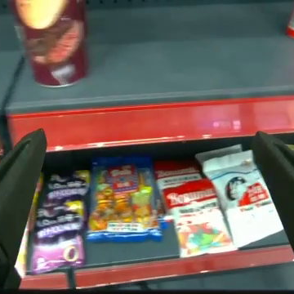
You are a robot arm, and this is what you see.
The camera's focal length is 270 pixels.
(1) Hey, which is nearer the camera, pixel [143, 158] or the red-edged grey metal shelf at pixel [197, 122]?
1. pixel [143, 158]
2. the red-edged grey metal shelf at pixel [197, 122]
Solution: 2.
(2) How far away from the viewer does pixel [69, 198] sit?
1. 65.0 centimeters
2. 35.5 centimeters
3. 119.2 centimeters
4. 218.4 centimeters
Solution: 1.
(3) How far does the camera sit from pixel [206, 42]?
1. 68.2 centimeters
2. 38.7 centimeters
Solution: 2.
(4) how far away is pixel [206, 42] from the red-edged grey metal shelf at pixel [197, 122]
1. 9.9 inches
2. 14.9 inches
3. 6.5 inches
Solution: 3.
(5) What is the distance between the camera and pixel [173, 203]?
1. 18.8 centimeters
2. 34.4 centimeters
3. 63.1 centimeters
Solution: 3.
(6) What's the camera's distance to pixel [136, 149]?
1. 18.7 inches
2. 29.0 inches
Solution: 2.
